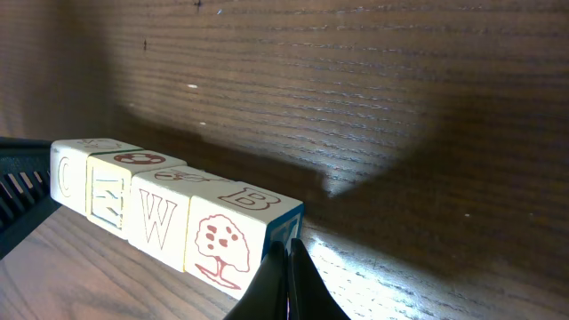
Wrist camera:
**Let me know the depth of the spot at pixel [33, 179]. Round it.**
6 inches

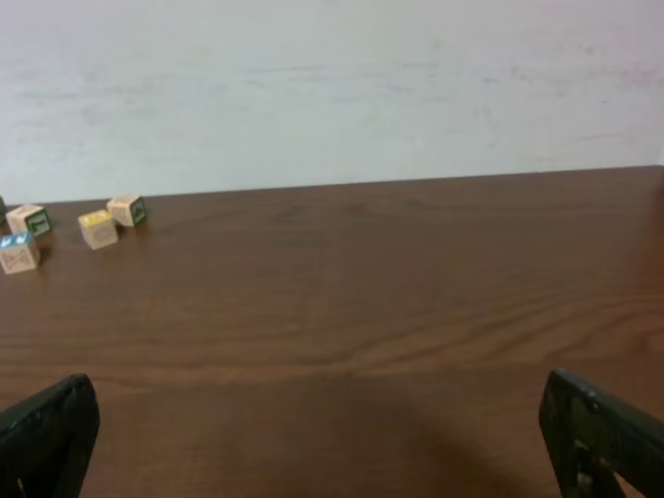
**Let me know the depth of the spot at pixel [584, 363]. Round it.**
13 inches

